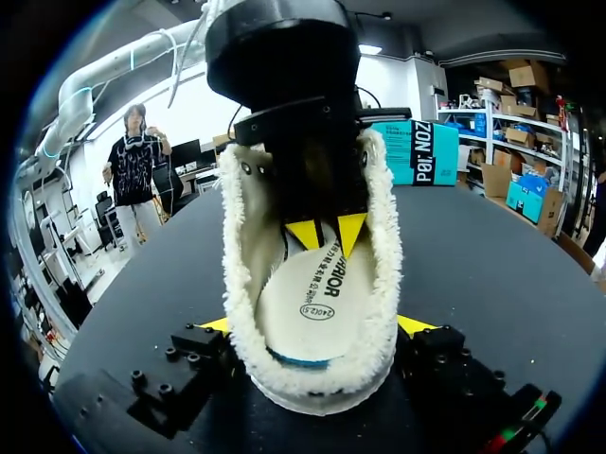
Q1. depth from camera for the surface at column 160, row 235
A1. Its depth is about 27.1 centimetres.

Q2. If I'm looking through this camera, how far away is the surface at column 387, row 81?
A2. The surface at column 387, row 81 sits about 236.8 centimetres away.

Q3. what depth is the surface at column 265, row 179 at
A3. Maybe 13.3 centimetres.

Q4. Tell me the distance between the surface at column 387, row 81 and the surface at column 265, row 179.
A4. About 366.9 centimetres apart.

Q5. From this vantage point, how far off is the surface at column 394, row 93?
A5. I'd say 247.1 centimetres.

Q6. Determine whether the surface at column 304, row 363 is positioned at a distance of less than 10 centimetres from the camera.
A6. Yes

